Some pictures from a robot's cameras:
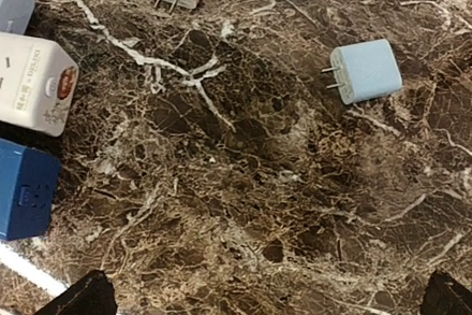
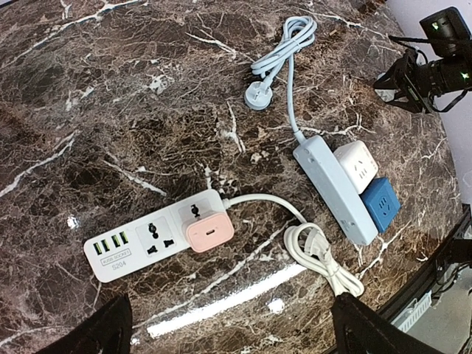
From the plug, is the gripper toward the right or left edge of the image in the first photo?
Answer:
Left.
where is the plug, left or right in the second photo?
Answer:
Right.
